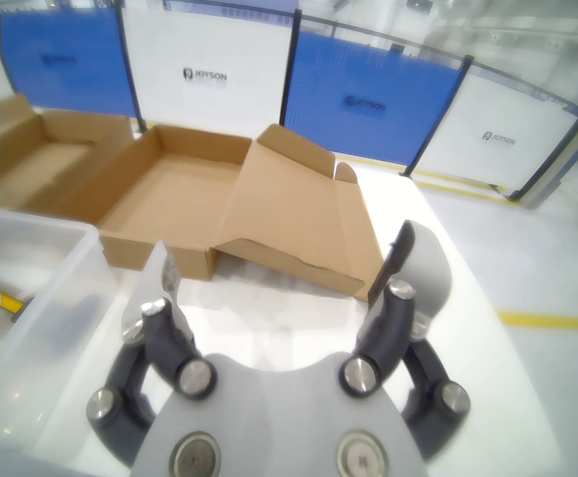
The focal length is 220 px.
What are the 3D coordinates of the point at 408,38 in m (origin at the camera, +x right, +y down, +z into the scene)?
(1.058, -1.601, 1.673)

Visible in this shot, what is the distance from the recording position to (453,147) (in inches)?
89.03

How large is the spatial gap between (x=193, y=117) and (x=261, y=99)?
0.728 meters

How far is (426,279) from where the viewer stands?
73 millimetres

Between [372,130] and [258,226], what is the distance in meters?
2.335

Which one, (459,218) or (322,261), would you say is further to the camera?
(459,218)

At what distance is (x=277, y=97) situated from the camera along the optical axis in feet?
6.599

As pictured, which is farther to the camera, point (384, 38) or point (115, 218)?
point (384, 38)

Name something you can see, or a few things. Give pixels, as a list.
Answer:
- clear bin (48, 280)

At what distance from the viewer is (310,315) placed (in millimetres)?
283

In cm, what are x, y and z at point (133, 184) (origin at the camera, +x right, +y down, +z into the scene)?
(-28.5, -8.9, 40.9)

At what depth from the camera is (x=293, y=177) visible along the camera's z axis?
0.435 metres

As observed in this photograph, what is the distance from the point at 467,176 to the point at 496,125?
2.054ft

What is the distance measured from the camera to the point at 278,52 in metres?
1.770

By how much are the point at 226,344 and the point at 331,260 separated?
17.8 centimetres

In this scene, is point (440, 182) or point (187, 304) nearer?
point (187, 304)

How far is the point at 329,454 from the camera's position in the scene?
45 mm

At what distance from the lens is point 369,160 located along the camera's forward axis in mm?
2418
